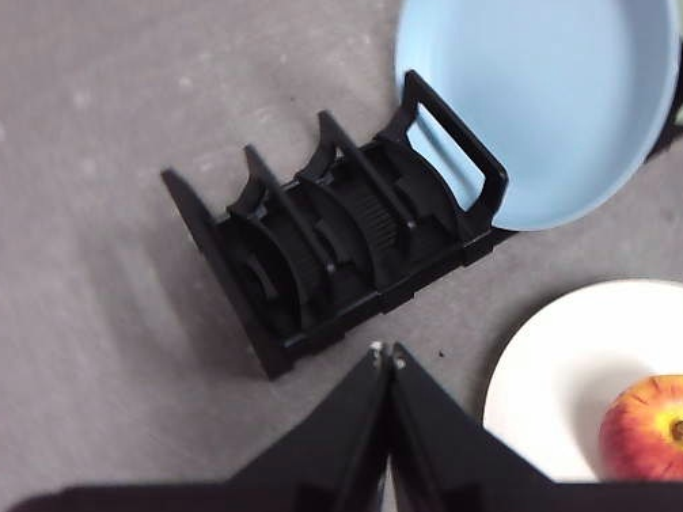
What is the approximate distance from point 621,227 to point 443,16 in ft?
0.626

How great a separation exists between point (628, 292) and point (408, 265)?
137 mm

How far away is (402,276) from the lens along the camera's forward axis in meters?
0.384

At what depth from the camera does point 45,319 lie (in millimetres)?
409

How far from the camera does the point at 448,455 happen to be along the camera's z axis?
85mm

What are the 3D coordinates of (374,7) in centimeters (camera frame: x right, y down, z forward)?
(2.9, -22.0, 54.0)

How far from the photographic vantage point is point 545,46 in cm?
36.9

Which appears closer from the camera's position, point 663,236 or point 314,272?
point 314,272

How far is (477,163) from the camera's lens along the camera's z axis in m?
0.369

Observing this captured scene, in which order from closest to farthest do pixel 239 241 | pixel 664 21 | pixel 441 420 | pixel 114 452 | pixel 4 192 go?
pixel 441 420 → pixel 664 21 → pixel 114 452 → pixel 239 241 → pixel 4 192

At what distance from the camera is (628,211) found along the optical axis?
1.393 ft

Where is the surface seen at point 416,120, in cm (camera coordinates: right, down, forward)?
(5.2, -9.5, 42.6)

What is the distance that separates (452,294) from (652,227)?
0.151 meters

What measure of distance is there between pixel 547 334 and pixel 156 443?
237 mm

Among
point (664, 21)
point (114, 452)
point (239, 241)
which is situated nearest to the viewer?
point (664, 21)

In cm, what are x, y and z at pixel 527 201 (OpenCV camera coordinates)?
(12.0, -3.5, 38.9)

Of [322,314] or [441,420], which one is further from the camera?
[322,314]

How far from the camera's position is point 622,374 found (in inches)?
14.35

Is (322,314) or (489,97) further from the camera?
(489,97)

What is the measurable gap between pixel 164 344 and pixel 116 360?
3.0 cm

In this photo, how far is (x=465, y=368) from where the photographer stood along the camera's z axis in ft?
1.236

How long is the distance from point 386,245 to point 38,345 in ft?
0.735

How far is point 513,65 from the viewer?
389 millimetres
